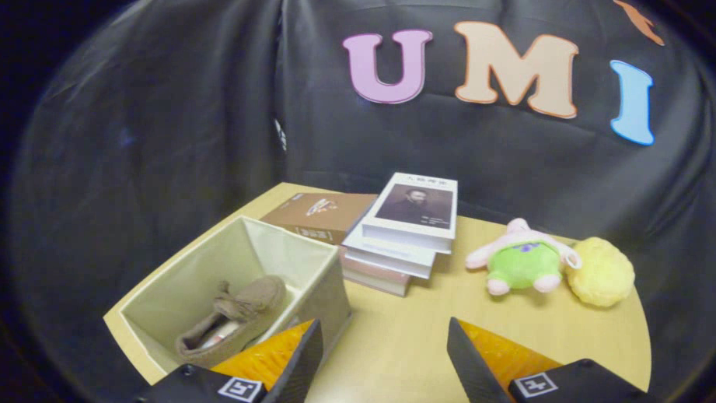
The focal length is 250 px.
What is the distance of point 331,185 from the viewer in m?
1.080

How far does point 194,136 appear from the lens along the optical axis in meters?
0.689

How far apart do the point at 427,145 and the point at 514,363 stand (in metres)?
0.801

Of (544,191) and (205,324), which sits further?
(544,191)

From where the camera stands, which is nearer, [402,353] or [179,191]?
[402,353]

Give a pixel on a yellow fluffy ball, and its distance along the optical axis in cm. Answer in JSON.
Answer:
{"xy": [602, 272], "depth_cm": 29.9}

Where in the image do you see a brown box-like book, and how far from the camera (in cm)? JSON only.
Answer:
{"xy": [318, 216], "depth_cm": 56.7}

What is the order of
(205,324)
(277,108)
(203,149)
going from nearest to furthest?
(205,324), (203,149), (277,108)

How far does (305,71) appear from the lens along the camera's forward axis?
89.0 centimetres

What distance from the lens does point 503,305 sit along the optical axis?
0.370 m

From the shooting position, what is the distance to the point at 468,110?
0.671 m

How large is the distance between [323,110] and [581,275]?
100.6cm

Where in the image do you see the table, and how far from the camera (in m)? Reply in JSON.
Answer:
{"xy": [398, 373], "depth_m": 0.284}

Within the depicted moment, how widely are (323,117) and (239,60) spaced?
44.8cm

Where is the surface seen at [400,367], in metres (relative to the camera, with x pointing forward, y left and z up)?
(0.293, -0.055, -0.276)

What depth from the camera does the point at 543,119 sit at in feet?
1.817

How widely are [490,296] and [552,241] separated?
0.169 m

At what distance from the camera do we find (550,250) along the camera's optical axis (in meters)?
0.347

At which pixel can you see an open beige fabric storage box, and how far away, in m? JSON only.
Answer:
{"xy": [322, 285], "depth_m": 0.273}

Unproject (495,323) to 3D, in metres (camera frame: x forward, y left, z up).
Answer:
(0.339, -0.230, -0.234)

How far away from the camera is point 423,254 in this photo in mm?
415
